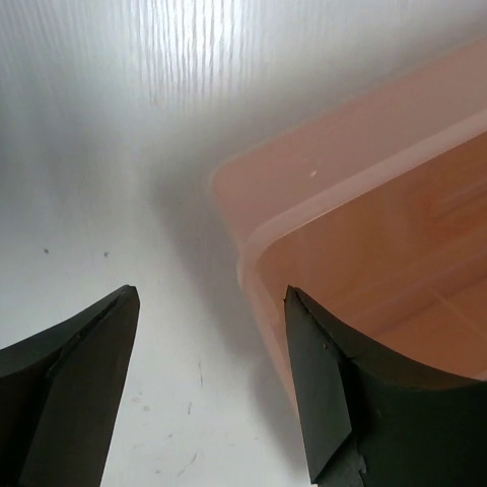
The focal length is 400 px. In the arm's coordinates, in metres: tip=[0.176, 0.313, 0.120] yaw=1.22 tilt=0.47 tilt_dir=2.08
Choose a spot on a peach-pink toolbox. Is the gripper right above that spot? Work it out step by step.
Peach-pink toolbox: at (402, 207)
Going straight down, the gripper lands at: (159, 188)
Error right in the image ≈ 0.179 m
Error up in the image ≈ -0.033 m
Image right, in the arm's axes = (cos(yaw), sin(yaw)) = (cos(1.22), sin(1.22)) = (0.344, 0.939)
Image up, in the arm's axes = (-sin(yaw), cos(yaw)) = (-0.939, 0.344)
Move = error right × image right + error up × image up = 0.179 × (0.344, 0.939) + (-0.033) × (-0.939, 0.344) = (0.093, 0.157) m
New position = tip + move = (0.176, 0.313) + (0.093, 0.157) = (0.269, 0.470) m
Length of the move = √(0.093² + 0.157²) = 0.182 m
Lined up (within 0.02 m)? 0.182 ≥ 0.02, so no
